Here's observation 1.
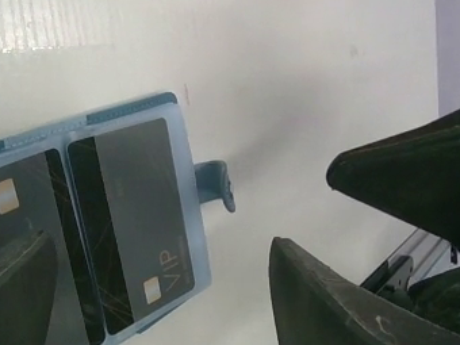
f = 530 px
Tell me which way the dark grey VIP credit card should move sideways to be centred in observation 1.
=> Right.
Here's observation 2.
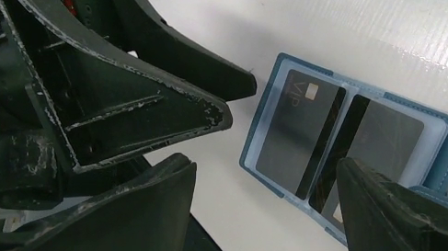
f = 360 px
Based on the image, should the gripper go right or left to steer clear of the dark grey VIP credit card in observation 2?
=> Left.
